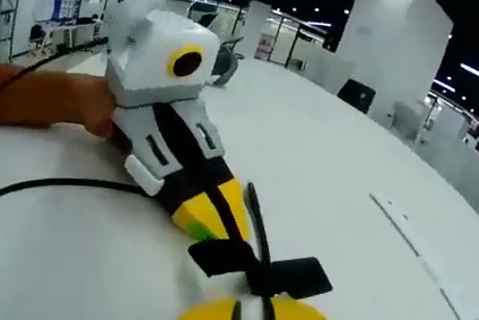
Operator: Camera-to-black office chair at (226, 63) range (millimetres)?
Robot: about 550 millimeters
